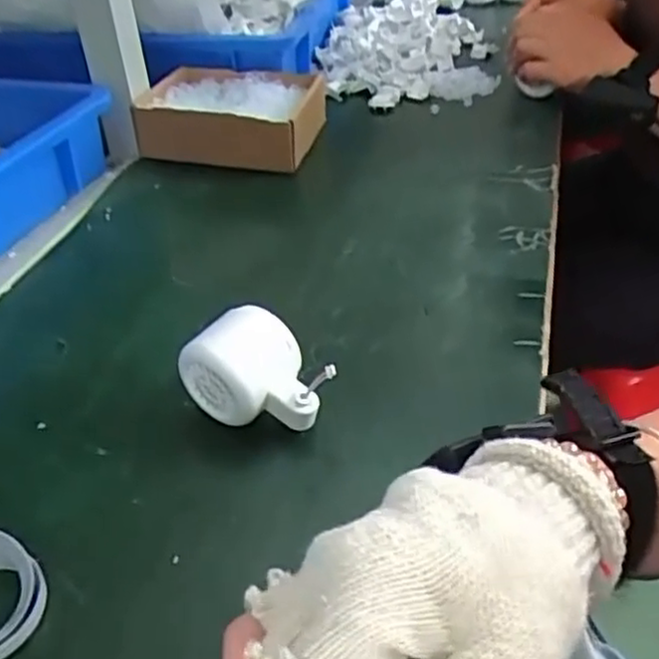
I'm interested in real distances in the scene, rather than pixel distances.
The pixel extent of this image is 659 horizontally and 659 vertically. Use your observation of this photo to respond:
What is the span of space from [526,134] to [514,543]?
616 mm

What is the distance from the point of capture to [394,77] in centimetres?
86.3

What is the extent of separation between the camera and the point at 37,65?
87.8 cm

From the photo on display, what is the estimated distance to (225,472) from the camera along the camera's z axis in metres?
0.403

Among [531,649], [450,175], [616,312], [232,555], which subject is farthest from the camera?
[616,312]

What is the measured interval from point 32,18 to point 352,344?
640 mm

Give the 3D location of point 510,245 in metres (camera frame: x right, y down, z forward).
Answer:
(0.144, -0.067, 0.564)

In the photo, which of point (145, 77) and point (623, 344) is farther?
point (623, 344)

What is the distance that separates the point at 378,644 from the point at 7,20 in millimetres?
897

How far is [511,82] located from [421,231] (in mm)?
327

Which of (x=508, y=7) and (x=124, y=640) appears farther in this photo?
(x=508, y=7)

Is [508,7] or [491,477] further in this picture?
[508,7]

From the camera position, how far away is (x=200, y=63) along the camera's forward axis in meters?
0.801

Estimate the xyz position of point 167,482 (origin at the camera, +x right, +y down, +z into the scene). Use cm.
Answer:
(-9.2, 8.7, 40.2)

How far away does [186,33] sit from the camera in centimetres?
83.0

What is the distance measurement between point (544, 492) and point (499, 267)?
0.330 meters

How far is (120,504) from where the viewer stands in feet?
1.286

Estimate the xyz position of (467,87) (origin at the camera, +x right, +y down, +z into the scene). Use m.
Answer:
(0.165, -0.290, 0.845)

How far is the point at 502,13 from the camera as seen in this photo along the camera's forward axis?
121.4 centimetres

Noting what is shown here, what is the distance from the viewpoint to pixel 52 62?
0.868m

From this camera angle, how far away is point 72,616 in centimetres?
34.0

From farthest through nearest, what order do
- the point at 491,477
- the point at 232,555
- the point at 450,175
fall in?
1. the point at 450,175
2. the point at 232,555
3. the point at 491,477

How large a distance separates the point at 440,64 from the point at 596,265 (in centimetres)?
33.5
